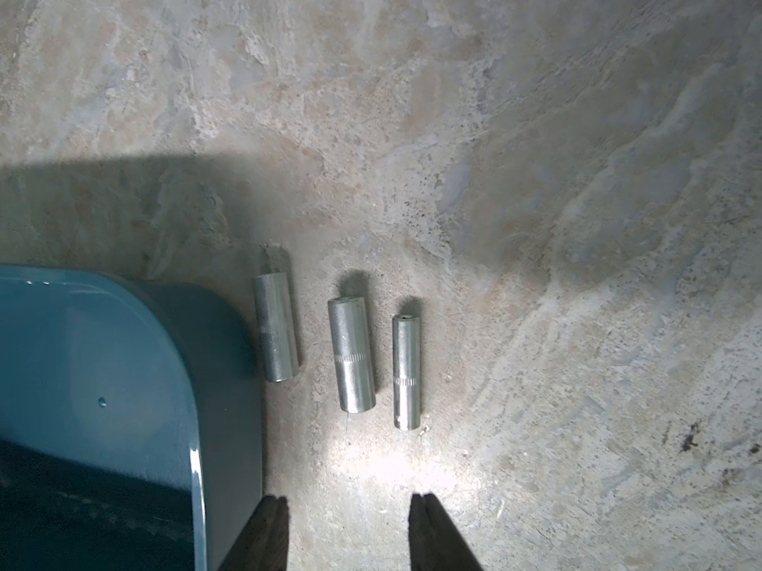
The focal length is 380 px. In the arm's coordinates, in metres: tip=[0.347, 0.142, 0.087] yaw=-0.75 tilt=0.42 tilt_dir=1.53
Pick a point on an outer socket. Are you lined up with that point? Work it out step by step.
Outer socket: pixel (353, 361)
Spot straight below the gripper: (389, 396)
Gap right in the image ≈ -0.014 m
Gap up in the image ≈ 0.015 m
Image right, in the arm's axes = (cos(yaw), sin(yaw)) = (cos(-0.75), sin(-0.75)) = (0.732, -0.682)
Image up, in the arm's axes = (-sin(yaw), cos(yaw)) = (0.682, 0.732)
Move = gap right × image right + gap up × image up = -0.014 × (0.732, -0.682) + 0.015 × (0.682, 0.732) = (0.000, 0.021) m
New position = tip + move = (0.347, 0.142) + (0.000, 0.021) = (0.347, 0.163) m
Length of the move = √(0.000² + 0.021²) = 0.021 m
Lined up (within 0.02 m)? 0.021 ≥ 0.02, so no
